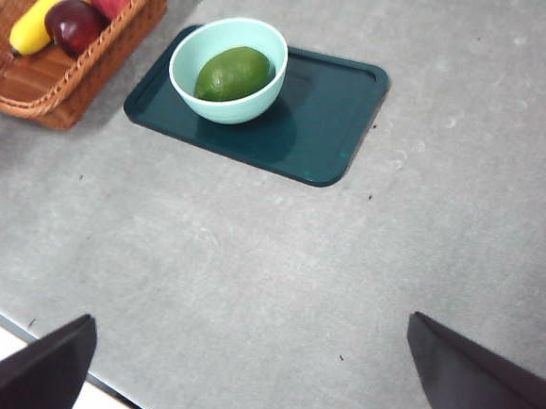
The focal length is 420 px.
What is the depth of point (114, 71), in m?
0.525
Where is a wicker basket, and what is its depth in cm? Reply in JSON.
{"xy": [41, 80], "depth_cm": 52.7}
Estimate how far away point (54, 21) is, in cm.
49.3
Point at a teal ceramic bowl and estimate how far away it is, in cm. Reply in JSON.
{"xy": [218, 37], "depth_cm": 46.1}
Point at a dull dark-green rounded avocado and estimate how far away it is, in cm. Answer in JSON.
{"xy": [235, 74], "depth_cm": 42.6}
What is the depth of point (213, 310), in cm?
36.7
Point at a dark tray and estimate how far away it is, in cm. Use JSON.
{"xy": [306, 139], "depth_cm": 44.0}
